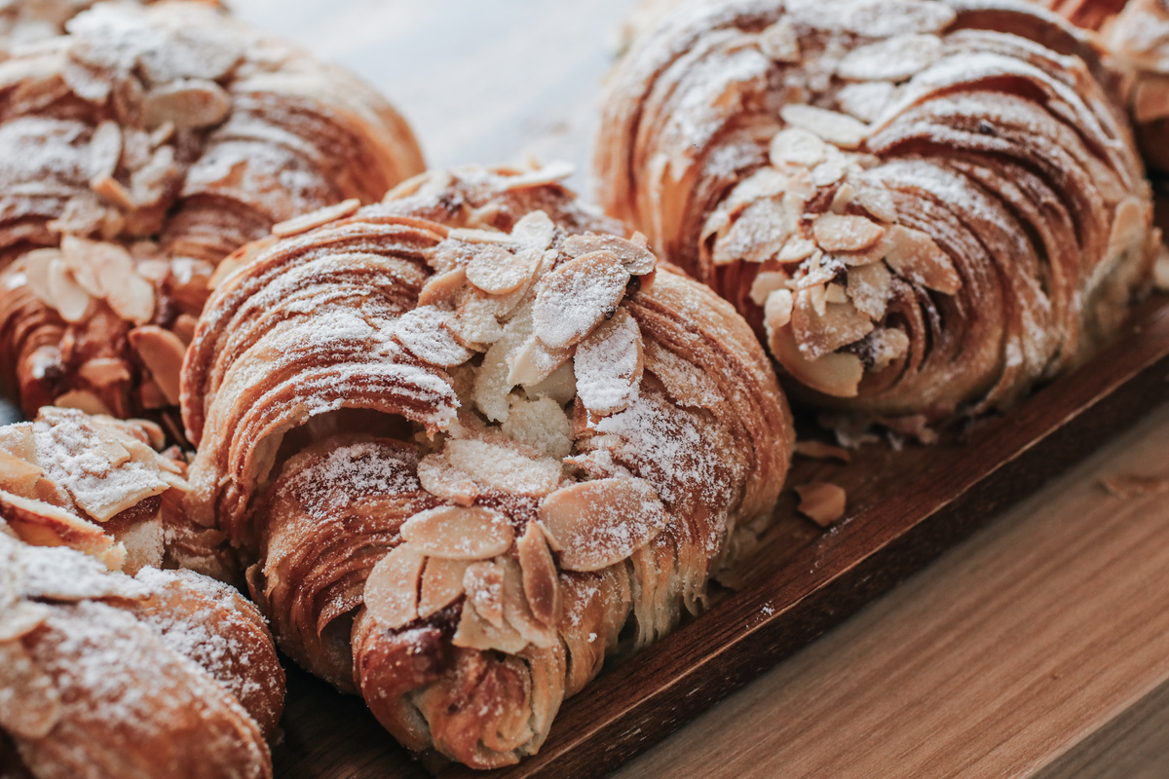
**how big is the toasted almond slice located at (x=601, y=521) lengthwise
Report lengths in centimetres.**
1.9cm

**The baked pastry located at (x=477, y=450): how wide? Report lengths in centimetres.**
9.7cm

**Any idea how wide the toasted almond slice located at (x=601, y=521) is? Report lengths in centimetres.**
1.4cm

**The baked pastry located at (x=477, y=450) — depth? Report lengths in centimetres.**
26.1cm

